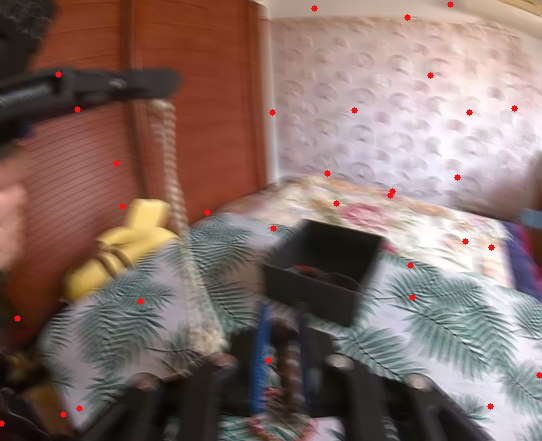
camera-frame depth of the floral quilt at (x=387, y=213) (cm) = 117
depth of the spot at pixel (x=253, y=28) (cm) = 115
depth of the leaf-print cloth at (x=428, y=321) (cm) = 25
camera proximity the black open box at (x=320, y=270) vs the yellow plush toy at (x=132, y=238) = black open box
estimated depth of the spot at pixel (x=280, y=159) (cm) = 245
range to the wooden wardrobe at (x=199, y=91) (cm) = 102
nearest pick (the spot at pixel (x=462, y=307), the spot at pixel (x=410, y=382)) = spot at pixel (x=410, y=382)
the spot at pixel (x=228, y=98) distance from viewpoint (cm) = 118
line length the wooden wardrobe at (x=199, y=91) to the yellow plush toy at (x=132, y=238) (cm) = 73
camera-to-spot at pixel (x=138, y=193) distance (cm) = 92
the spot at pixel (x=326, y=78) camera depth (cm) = 189
